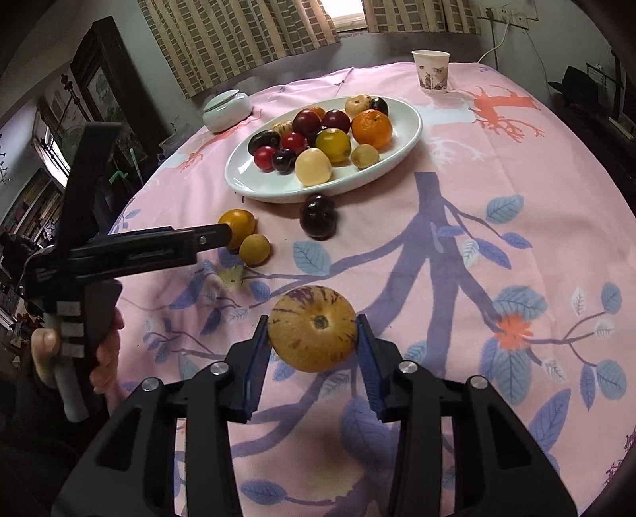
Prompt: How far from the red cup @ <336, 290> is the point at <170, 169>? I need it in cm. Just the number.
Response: Not found.

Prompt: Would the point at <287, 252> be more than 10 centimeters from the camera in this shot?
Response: Yes.

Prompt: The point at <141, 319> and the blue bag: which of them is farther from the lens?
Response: No blue bag in this image.

